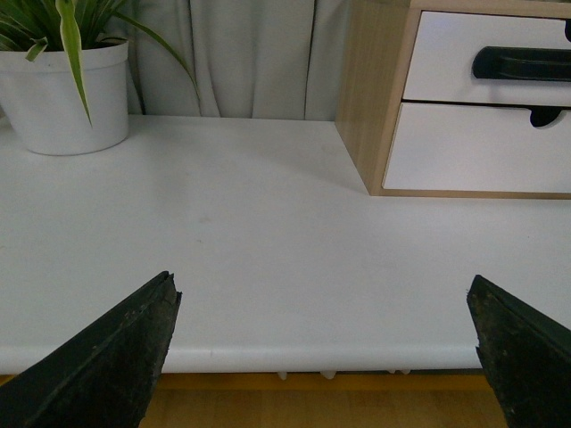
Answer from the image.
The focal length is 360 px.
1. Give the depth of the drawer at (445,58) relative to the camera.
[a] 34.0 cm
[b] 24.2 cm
[a] 34.0 cm
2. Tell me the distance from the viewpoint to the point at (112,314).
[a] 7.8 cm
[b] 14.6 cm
[a] 7.8 cm
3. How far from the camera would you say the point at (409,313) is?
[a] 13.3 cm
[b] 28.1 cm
[b] 28.1 cm
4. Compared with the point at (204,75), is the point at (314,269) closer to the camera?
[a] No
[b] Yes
[b] Yes
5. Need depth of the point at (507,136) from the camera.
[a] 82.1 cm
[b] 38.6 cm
[b] 38.6 cm
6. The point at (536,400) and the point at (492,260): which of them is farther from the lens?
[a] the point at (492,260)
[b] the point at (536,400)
[a] the point at (492,260)
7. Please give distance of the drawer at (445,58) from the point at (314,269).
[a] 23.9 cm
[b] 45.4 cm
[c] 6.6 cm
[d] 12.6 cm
[a] 23.9 cm
